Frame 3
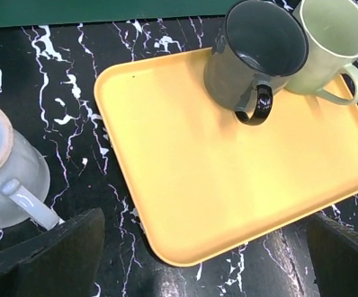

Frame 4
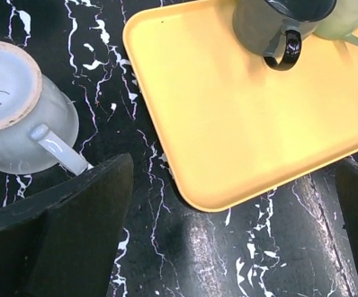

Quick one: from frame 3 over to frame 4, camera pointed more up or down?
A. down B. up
A

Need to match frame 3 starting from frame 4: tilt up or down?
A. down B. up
B

